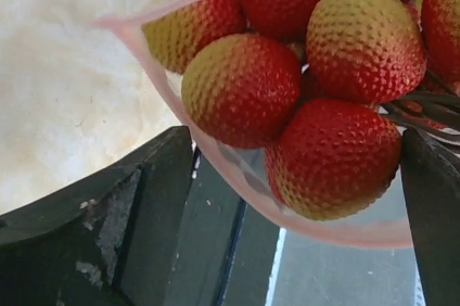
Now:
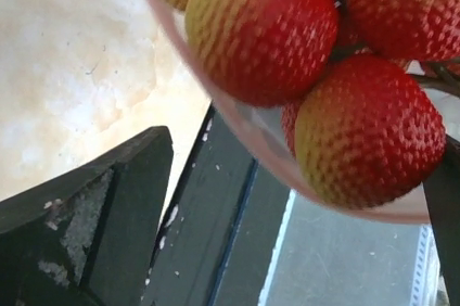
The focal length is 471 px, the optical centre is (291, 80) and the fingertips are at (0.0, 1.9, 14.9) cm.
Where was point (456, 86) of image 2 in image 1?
[409, 119]
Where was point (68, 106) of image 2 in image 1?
[61, 159]
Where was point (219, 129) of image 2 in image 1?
[206, 168]
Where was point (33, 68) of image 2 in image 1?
[25, 126]
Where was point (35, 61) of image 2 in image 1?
[27, 119]
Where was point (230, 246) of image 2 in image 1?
[226, 278]
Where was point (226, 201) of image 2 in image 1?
[219, 234]
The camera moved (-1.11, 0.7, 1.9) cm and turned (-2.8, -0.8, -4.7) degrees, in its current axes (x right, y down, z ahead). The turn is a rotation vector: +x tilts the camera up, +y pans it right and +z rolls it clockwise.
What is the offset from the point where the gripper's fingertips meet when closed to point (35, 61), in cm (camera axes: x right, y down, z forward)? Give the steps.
Match in image 1: (27, 119)
Lens distortion: small, but there's too little parallax to triangulate reliably
Depth ~ 23.8 cm
Right of the camera ~ -13.1 cm
Down from the camera ~ -1.0 cm
From the fingertips = (right, down, depth) - fingertips = (-13.1, -1.0, 23.8) - (0.0, 1.9, 14.9) = (-13.1, -2.9, 8.9) cm
Between the fingers? no
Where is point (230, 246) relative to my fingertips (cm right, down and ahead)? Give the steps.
Match in image 1: (226, 278)
Lens distortion: small
Without the rotation = (226, 278) rotated by (2.8, 0.8, 4.7) degrees = (219, 246)
Disparity in x = 219 - 230 = -11 px
Pixels from centre = 219 - 291 = -72 px
Depth = (focal length * move right - pixels from centre * move ahead) / disparity = (471 * (-1.11) - (-72) * 1.9) / (-11) = (-522.81 - (-136.8)) / (-11) = -386.01 / (-11) = 35.1 cm
Right of the camera = (x - centre x) * depth / focal length = (230 - 291) * 35.1 / 471 = -4.5 cm
Down from the camera = (y - centre y) * depth / focal length = (246 - 80) * 35.1 / 471 = 12.4 cm
From the fingertips = (right, down, depth) - fingertips = (-4.5, 12.4, 35.1) - (0.0, 1.9, 14.9) = (-4.5, 10.5, 20.2) cm
Between the fingers? no
